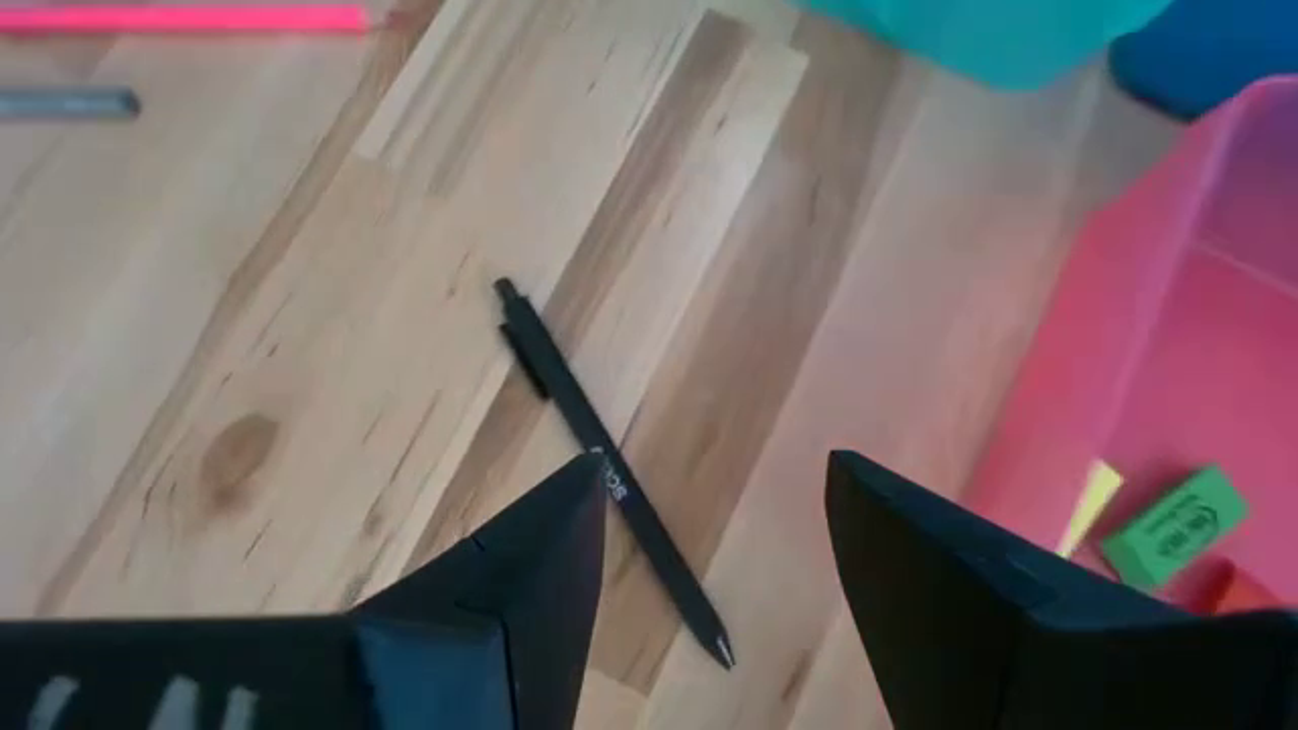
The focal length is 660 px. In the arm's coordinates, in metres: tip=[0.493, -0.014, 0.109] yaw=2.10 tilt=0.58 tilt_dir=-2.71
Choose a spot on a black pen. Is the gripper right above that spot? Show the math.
Black pen: at (656, 542)
Going straight down, the gripper lands at: (673, 495)
Error right in the image ≈ -0.005 m
Error up in the image ≈ -0.015 m
Image right, in the arm's axes = (cos(yaw), sin(yaw)) = (cos(2.10), sin(2.10)) = (-0.505, 0.863)
Image up, in the arm's axes = (-sin(yaw), cos(yaw)) = (-0.863, -0.505)
Move = error right × image right + error up × image up = -0.005 × (-0.505, 0.863) + (-0.015) × (-0.863, -0.505) = (0.015, 0.003) m
New position = tip + move = (0.493, -0.014) + (0.015, 0.003) = (0.508, -0.011) m
Length of the move = √(0.015² + 0.003²) = 0.015 m
Lined up (within 0.02 m)? 0.015 < 0.02, so yes
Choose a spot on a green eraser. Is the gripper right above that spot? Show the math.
Green eraser: at (1173, 530)
Going straight down, the gripper lands at: (673, 495)
Error right in the image ≈ 0.166 m
Error up in the image ≈ -0.011 m
Image right, in the arm's axes = (cos(yaw), sin(yaw)) = (cos(2.10), sin(2.10)) = (-0.505, 0.863)
Image up, in the arm's axes = (-sin(yaw), cos(yaw)) = (-0.863, -0.505)
Move = error right × image right + error up × image up = 0.166 × (-0.505, 0.863) + (-0.011) × (-0.863, -0.505) = (-0.074, 0.149) m
New position = tip + move = (0.493, -0.014) + (-0.074, 0.149) = (0.419, 0.135) m
Length of the move = √((-0.074)² + 0.149²) = 0.166 m
Lined up (within 0.02 m)? 0.166 ≥ 0.02, so no
